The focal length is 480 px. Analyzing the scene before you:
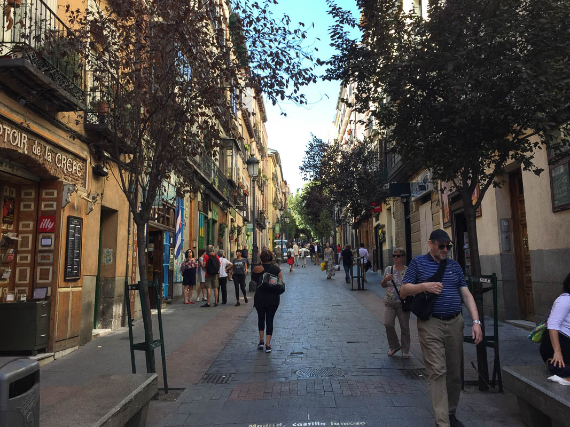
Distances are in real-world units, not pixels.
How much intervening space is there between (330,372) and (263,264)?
265cm

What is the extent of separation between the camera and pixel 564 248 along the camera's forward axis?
26.9 ft

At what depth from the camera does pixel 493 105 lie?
5.83 meters

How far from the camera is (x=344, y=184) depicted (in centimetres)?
2373

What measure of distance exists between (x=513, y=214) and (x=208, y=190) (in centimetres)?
1300

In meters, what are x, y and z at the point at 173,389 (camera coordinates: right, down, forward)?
(-1.38, 2.19, 6.00)

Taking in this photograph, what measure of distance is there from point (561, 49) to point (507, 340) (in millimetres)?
4973

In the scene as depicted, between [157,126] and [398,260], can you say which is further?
[398,260]

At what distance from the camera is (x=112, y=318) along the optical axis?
1042cm

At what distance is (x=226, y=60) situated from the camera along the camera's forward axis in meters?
6.53

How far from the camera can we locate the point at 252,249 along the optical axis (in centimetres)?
1973

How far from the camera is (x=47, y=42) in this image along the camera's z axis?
22.2 feet

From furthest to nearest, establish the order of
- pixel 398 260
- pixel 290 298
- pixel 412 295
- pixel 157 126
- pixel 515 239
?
pixel 290 298 > pixel 515 239 > pixel 398 260 > pixel 157 126 > pixel 412 295

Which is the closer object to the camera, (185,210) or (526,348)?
(526,348)

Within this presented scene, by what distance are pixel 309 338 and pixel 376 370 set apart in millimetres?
2536

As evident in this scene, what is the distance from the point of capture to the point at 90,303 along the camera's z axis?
9267mm

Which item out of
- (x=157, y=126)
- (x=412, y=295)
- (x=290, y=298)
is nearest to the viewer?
(x=412, y=295)

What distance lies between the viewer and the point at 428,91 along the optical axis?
6.39 meters

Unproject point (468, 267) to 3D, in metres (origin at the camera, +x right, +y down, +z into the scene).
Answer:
(5.07, 1.50, 13.39)

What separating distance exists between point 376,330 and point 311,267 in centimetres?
2907

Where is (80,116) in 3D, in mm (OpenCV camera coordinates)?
(-3297, -1566, 7792)

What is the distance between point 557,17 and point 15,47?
680 cm

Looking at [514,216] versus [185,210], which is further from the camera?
[185,210]
